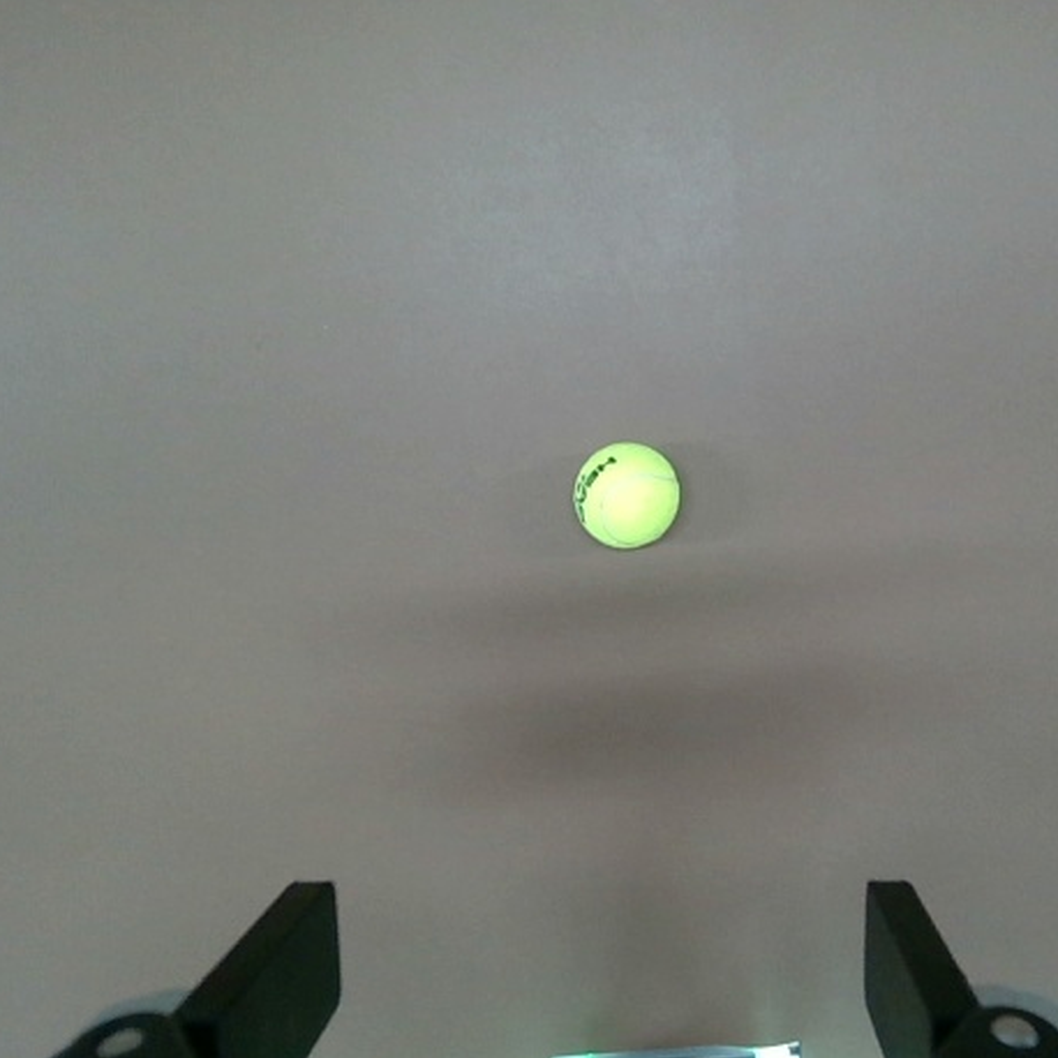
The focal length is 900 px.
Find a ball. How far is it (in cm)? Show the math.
Location: (624, 495)
Edge pixels: (626, 442), (626, 548)
Size in pixels = 548 − 442 = 106 px
Actual size ≈ 6.5 cm
Distance from the camera = focal length × actual size ÷ size in pixels = 900 × 6.5 ÷ 106 = 55.2 cm
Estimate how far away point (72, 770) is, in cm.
62.7
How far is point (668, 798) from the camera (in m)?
0.634
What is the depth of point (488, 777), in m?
0.630
